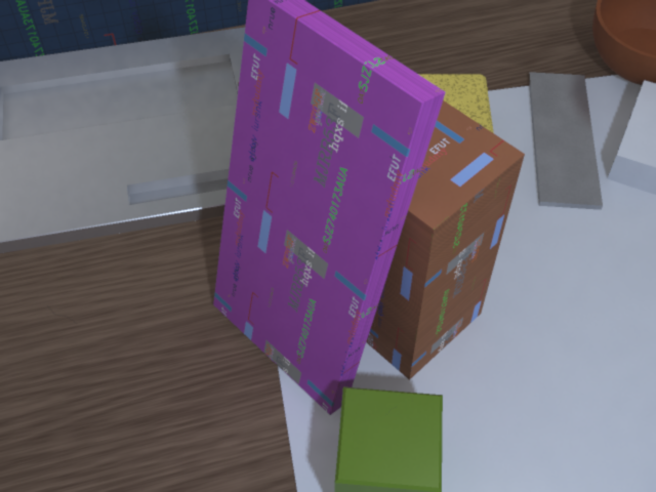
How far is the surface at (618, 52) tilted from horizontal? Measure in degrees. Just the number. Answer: 85
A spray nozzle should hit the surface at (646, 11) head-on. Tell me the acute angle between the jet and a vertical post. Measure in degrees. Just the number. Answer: 60
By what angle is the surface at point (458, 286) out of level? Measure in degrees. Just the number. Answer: 90
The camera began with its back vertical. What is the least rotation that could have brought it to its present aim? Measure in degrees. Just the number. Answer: 53
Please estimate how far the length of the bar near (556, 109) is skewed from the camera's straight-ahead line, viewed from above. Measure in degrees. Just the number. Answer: 5
